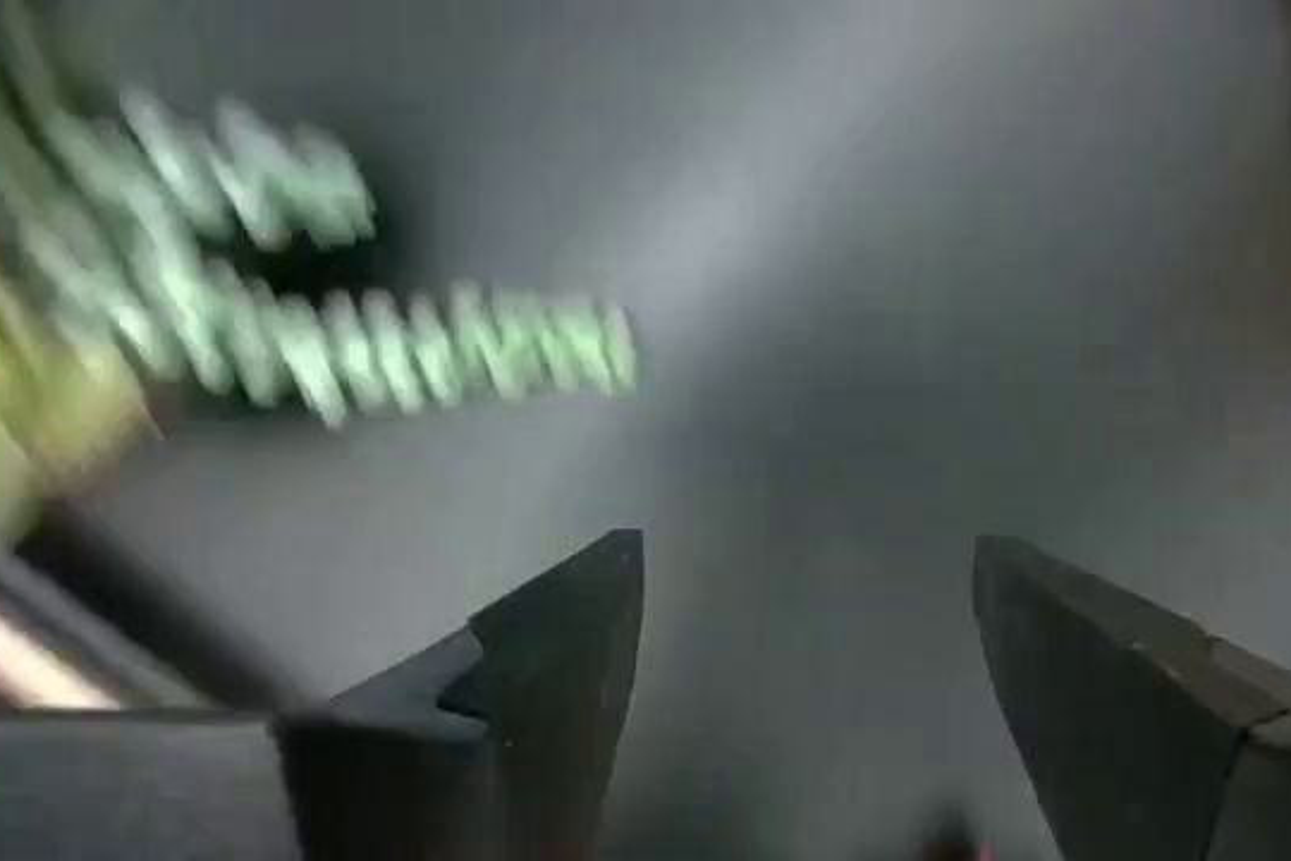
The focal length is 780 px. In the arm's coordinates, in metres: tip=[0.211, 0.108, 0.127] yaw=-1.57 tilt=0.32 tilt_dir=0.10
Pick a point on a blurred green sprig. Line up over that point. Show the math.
Blurred green sprig: pixel (326, 336)
Where the gripper would land: (788, 488)
Offset right in the picture ≈ -0.123 m
Offset up in the picture ≈ 0.043 m
Picture right, in the arm's axes = (cos(yaw), sin(yaw)) = (cos(-1.57), sin(-1.57)) = (0.001, -1.000)
Picture up, in the arm's axes = (-sin(yaw), cos(yaw)) = (1.000, 0.001)
Move = offset right * picture right + offset up * picture up = -0.123 * (0.001, -1.000) + 0.043 * (1.000, 0.001) = (0.043, 0.123) m
Goal = tip + move = (0.211, 0.108) + (0.043, 0.123) = (0.254, 0.231) m
Distance to move = sqrt(0.043^2 + 0.123^2) = 0.130 m
Lined up to begin with (within 0.02 m)? 0.130 >= 0.02, so no
